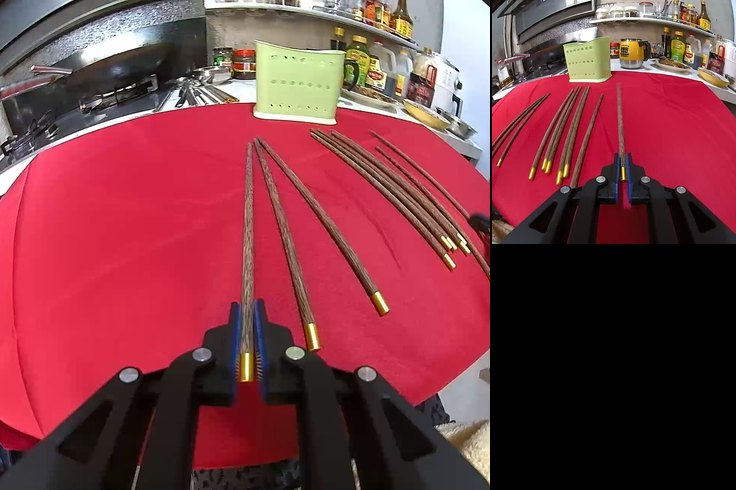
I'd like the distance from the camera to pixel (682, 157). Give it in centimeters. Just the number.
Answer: 12.2
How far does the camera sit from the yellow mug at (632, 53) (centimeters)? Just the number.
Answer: 39.4
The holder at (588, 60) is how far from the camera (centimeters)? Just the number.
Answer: 29.2
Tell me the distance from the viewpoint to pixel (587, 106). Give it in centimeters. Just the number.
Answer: 22.7
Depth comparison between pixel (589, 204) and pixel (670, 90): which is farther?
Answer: pixel (670, 90)
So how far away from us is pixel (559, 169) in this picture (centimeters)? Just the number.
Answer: 11.5
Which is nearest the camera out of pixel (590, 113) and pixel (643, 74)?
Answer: pixel (590, 113)
